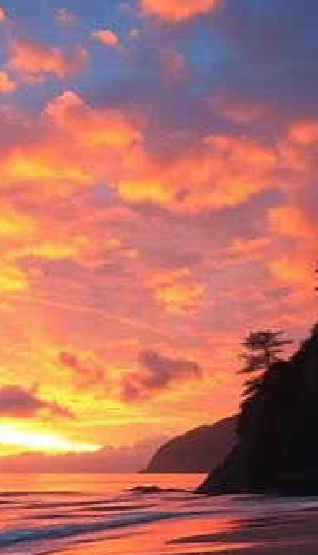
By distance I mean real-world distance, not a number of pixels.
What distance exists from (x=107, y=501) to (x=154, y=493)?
55.1ft

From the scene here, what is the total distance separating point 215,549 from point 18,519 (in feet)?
53.1

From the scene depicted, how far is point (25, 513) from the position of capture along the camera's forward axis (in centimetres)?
3463

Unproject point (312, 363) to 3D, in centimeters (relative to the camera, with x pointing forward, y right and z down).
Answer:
(5616, 1111, 652)

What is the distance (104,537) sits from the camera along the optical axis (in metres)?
22.1

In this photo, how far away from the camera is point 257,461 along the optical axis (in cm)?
5684

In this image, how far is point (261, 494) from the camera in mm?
49242

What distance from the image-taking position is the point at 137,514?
3168 centimetres

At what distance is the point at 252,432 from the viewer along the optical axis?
191 feet

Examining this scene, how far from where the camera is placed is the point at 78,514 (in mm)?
33177

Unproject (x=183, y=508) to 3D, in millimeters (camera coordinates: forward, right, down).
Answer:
(36840, 1328, 11663)

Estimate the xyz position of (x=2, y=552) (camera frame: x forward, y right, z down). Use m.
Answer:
(18.52, -4.07, 7.21)

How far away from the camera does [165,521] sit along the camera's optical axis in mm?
28590

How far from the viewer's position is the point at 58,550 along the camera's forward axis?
18602 mm
